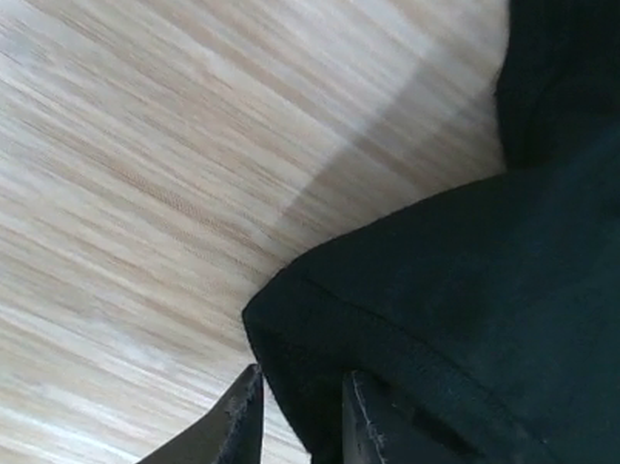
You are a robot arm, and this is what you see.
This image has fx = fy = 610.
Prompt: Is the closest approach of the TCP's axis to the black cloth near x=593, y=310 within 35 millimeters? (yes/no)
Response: No

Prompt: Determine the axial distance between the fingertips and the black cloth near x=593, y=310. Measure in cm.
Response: The black cloth near x=593, y=310 is 2.1 centimeters ahead.

